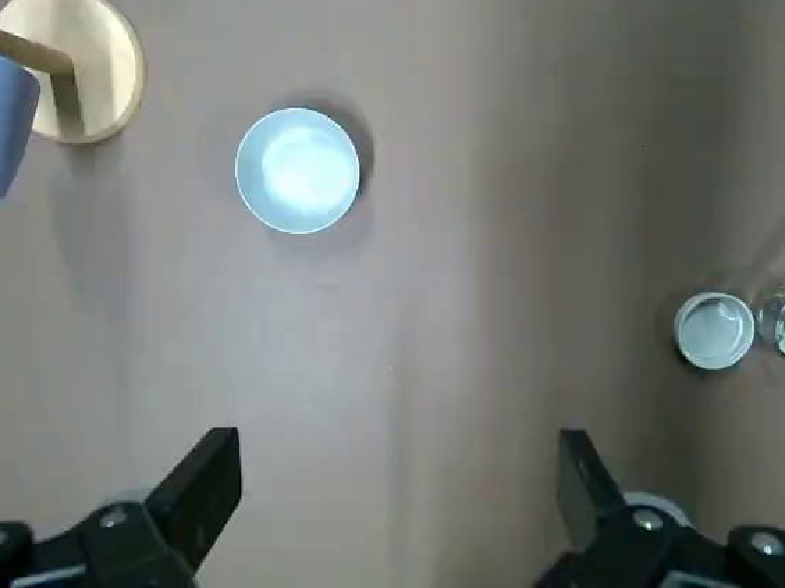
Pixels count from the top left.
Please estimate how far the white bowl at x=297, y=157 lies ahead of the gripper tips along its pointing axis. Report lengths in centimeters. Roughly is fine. 41 cm
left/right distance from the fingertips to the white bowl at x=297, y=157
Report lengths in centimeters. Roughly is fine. 14 cm to the left
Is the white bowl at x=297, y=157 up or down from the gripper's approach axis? up
